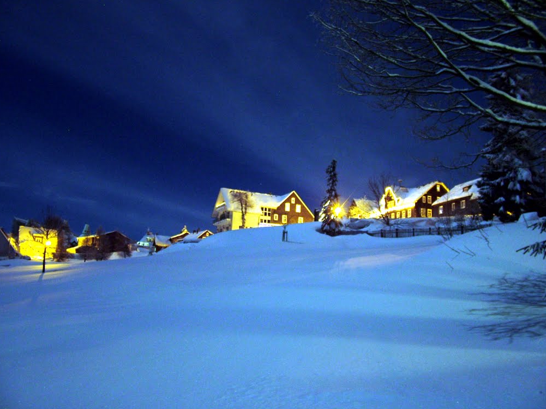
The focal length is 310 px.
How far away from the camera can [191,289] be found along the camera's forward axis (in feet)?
25.6

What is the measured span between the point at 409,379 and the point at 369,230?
1308 inches

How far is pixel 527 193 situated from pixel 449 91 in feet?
71.9

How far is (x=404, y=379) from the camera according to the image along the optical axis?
278 centimetres

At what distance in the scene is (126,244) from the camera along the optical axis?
68.4m

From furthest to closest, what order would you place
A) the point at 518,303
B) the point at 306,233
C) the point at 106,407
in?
the point at 306,233 > the point at 518,303 > the point at 106,407

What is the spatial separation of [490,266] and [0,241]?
7054 centimetres

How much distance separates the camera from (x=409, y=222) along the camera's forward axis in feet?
129

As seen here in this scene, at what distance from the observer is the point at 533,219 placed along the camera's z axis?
36.6ft

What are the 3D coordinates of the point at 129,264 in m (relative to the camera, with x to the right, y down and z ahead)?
(-7.69, 3.20, 16.61)

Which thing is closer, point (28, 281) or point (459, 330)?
point (459, 330)

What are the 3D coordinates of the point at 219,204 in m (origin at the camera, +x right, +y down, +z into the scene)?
(-11.62, 0.05, 66.74)

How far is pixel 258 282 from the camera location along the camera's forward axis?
26.6ft

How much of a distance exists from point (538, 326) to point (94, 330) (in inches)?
240

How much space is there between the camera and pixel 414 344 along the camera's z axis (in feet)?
11.9

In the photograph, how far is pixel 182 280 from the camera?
31.8 ft

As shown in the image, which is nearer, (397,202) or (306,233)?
(306,233)

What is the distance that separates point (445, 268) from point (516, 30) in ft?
18.5

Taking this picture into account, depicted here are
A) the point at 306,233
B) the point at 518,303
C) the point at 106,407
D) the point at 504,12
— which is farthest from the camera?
the point at 306,233

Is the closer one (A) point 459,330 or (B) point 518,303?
(A) point 459,330

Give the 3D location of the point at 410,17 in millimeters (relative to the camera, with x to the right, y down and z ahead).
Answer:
(1819, -2474, 4129)

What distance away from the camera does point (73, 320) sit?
17.4ft

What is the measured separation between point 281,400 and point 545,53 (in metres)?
5.04
